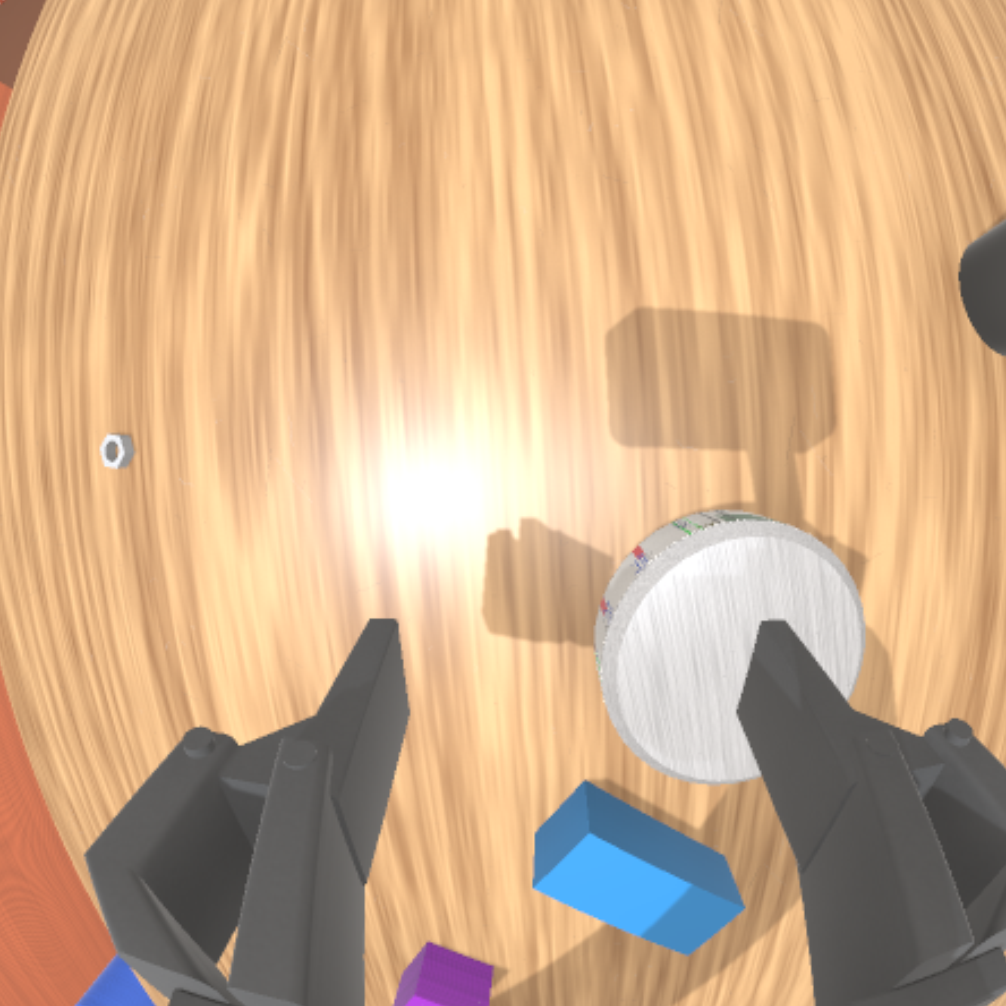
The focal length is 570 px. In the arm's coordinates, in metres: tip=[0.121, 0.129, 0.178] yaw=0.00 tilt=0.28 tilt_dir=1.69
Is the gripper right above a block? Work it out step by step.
Block: pixel (633, 871)
Spot straight below the gripper: (567, 573)
Offset right in the image ≈ 0.025 m
Offset up in the image ≈ -0.096 m
Image right, in the arm's axes = (cos(yaw), sin(yaw)) = (cos(0.00), sin(0.00)) = (1.000, 0.000)
Image up, in the arm's axes = (-sin(yaw), cos(yaw)) = (0.000, 1.000)
Move = offset right × image right + offset up × image up = 0.025 × (1.000, 0.000) + (-0.096) × (0.000, 1.000) = (0.025, -0.096) m
New position = tip + move = (0.121, 0.129) + (0.025, -0.096) = (0.146, 0.033) m
Distance to move = √(0.025² + (-0.096)²) = 0.099 m
Lined up (within 0.02 m)? 0.099 ≥ 0.02, so no
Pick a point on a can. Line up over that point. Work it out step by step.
Can: pixel (708, 635)
Spot straight below the gripper: (567, 573)
Offset right in the image ≈ 0.039 m
Offset up in the image ≈ -0.010 m
Image right, in the arm's axes = (cos(yaw), sin(yaw)) = (cos(0.00), sin(0.00)) = (1.000, 0.000)
Image up, in the arm's axes = (-sin(yaw), cos(yaw)) = (0.000, 1.000)
Move = offset right × image right + offset up × image up = 0.039 × (1.000, 0.000) + (-0.010) × (0.000, 1.000) = (0.039, -0.010) m
New position = tip + move = (0.121, 0.129) + (0.039, -0.010) = (0.160, 0.119) m
Distance to move = √(0.039² + (-0.010)²) = 0.040 m
Already lined up (within 0.02 m)? 0.040 ≥ 0.02, so no
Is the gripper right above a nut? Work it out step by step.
Nut: pixel (123, 452)
Spot straight below the gripper: (567, 573)
Offset right in the image ≈ -0.169 m
Offset up in the image ≈ 0.044 m
Image right, in the arm's axes = (cos(yaw), sin(yaw)) = (cos(0.00), sin(0.00)) = (1.000, 0.000)
Image up, in the arm's axes = (-sin(yaw), cos(yaw)) = (0.000, 1.000)
Move = offset right × image right + offset up × image up = -0.169 × (1.000, 0.000) + 0.044 × (0.000, 1.000) = (-0.169, 0.044) m
New position = tip + move = (0.121, 0.129) + (-0.169, 0.044) = (-0.048, 0.173) m
Distance to move = √((-0.169)² + 0.044²) = 0.175 m
Lined up (within 0.02 m)? 0.175 ≥ 0.02, so no
